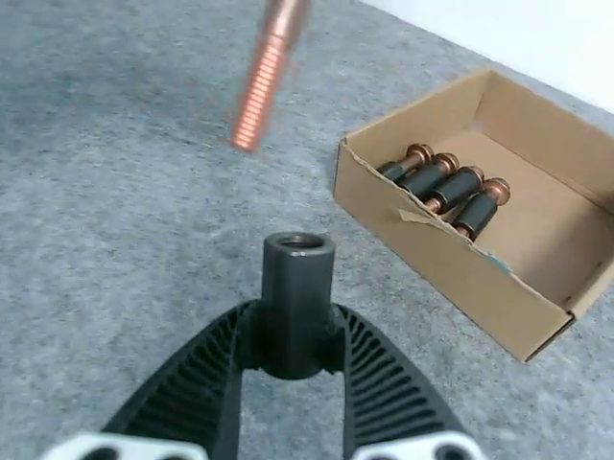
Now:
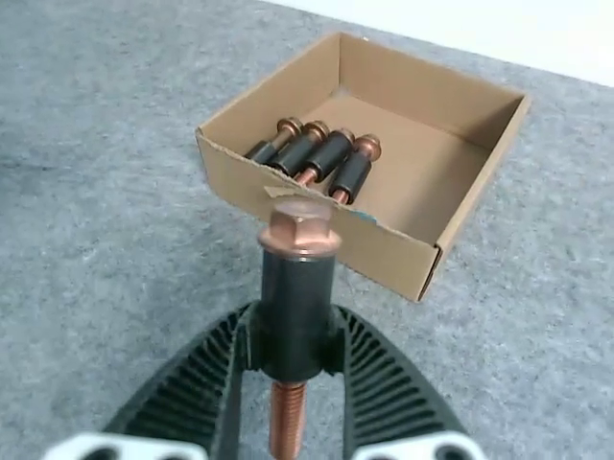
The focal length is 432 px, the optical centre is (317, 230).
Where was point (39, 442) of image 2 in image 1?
hidden
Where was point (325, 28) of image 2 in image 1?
[465, 60]
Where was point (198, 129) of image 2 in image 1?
[343, 139]
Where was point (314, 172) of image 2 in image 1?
[438, 203]
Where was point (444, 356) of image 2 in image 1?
[544, 427]
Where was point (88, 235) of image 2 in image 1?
[218, 213]
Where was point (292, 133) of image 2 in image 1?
[421, 160]
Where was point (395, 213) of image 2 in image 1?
[514, 263]
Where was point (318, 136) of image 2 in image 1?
[447, 168]
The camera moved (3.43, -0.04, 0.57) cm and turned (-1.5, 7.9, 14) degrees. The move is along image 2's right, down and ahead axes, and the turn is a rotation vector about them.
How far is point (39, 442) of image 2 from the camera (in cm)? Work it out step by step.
Same point in image 1: hidden, so can't triangulate
Depth ≈ 18.6 cm
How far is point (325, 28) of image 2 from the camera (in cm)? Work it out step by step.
Same point in image 1: (465, 60)
Lens distortion: small
Corrected for the turn = (465, 60) rotated by (1.5, -7.9, -14) degrees = (358, 29)
Shift in x = 358 - 325 = 33 px
Pixels from centre = 358 - 317 = 41 px
Depth = (focal length * move right - pixels from centre * move ahead) / shift = (432 * 3.43 - 41 * 0.57) / 33 = (1481.76 - 23.37) / 33 = 1458.39 / 33 = 44.2 cm
